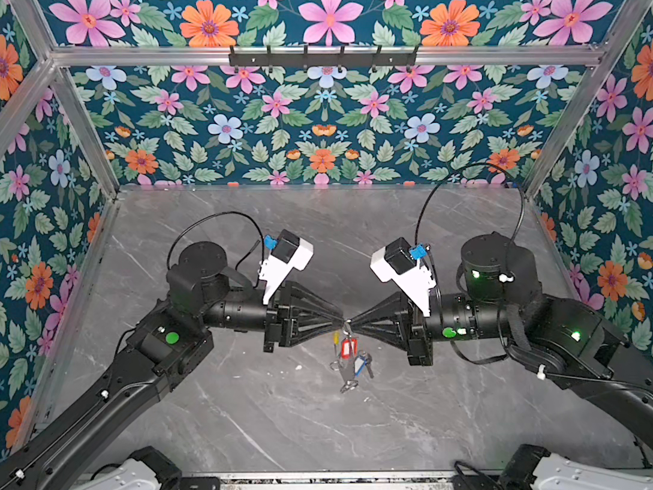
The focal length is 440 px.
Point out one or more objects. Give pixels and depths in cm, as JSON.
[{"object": "black hook rail", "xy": [304, 60], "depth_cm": 93.5}]
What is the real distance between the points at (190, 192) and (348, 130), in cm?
46.6
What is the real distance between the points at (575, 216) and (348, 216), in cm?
56.0
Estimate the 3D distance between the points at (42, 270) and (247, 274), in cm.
64.2
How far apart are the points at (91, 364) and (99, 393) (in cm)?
51.0
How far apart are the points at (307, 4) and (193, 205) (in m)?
0.588
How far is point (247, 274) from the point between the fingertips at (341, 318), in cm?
14.0
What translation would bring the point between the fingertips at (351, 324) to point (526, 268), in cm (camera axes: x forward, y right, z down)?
-14.1, 16.1, -8.8
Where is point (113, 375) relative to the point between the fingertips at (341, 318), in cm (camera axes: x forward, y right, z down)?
-10.2, -26.2, 4.1
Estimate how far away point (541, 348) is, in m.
0.450
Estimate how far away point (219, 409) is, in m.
0.860
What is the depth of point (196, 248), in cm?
53.7
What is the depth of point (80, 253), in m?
1.126
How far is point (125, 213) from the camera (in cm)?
118.1
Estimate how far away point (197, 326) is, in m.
0.544
